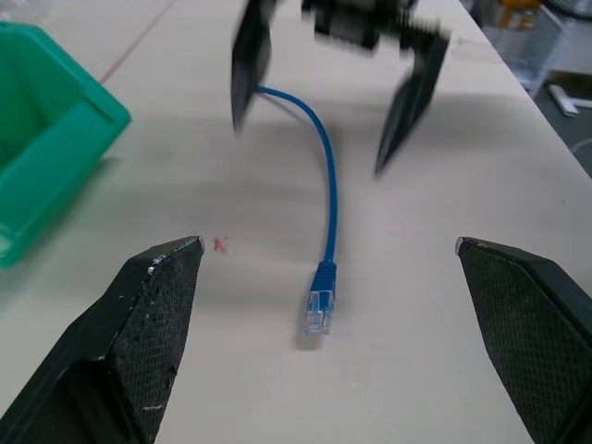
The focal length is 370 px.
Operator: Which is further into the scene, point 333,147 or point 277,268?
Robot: point 333,147
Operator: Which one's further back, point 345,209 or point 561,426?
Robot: point 345,209
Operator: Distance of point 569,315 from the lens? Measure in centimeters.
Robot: 6.2
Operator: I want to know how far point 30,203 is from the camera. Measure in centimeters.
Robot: 16.7
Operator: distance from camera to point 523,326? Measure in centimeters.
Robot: 7.2
